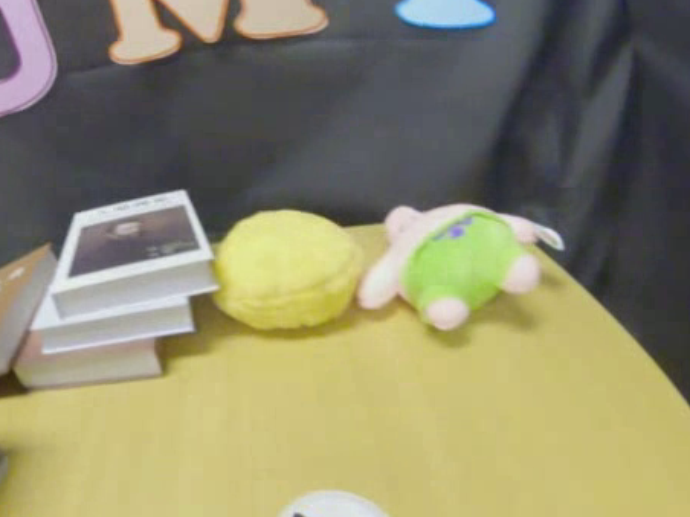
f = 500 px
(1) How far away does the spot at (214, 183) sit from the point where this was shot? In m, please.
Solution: About 0.840 m from the camera.
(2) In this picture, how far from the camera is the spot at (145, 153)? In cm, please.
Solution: Approximately 79.9 cm.
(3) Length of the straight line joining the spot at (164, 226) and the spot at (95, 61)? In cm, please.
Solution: Somewhere around 41.9 cm.
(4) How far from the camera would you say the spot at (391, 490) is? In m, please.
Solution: The depth is 0.337 m.
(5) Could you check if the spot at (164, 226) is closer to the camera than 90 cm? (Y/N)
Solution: Y
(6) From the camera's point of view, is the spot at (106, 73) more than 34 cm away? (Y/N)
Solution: Y
